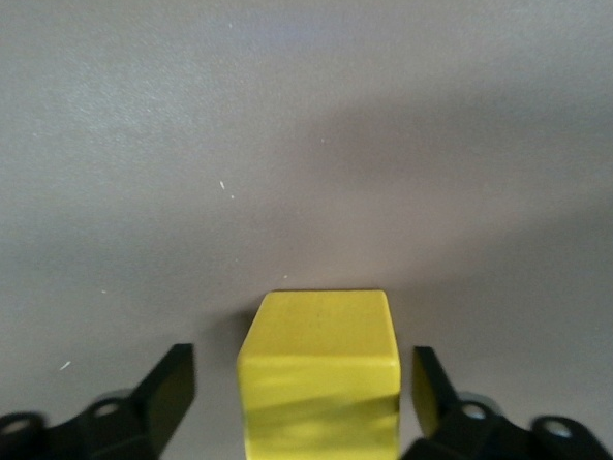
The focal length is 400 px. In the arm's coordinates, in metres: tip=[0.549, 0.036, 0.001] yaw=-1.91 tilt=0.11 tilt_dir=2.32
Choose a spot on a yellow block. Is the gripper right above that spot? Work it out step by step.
Yellow block: at (317, 366)
Going straight down, the gripper lands at: (307, 359)
Offset right in the image ≈ 0.008 m
Offset up in the image ≈ 0.021 m
Image right, in the arm's axes = (cos(yaw), sin(yaw)) = (cos(-1.91), sin(-1.91)) = (-0.333, -0.943)
Image up, in the arm's axes = (-sin(yaw), cos(yaw)) = (0.943, -0.333)
Move = offset right * image right + offset up * image up = 0.008 * (-0.333, -0.943) + 0.021 * (0.943, -0.333) = (0.017, -0.015) m
Goal = tip + move = (0.549, 0.036) + (0.017, -0.015) = (0.566, 0.021) m
Length of the move = sqrt(0.017^2 + (-0.015)^2) = 0.023 m
Lined up (within 0.02 m)? 0.023 >= 0.02, so no
